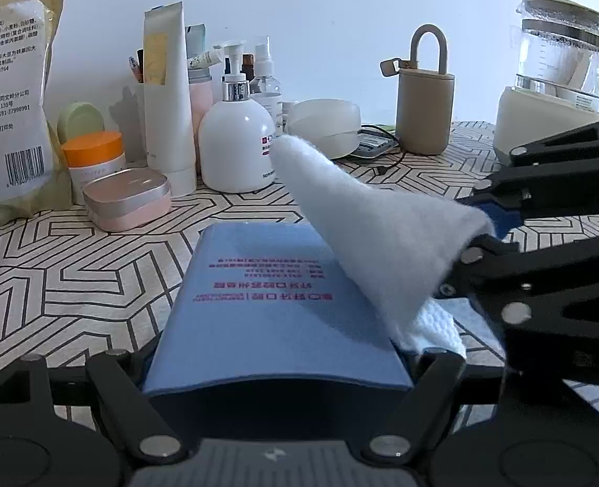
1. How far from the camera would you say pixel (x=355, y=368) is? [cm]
Looks like 9.4 cm.
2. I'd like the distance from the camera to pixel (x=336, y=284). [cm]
Roughly 13.1 cm from the viewpoint.
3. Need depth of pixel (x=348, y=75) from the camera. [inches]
The depth is 22.5 in.
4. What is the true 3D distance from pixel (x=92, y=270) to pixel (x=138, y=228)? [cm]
Best guess: 6.6 cm.
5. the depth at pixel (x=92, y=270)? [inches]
Roughly 10.0 in.
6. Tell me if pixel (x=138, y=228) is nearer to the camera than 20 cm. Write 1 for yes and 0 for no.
0
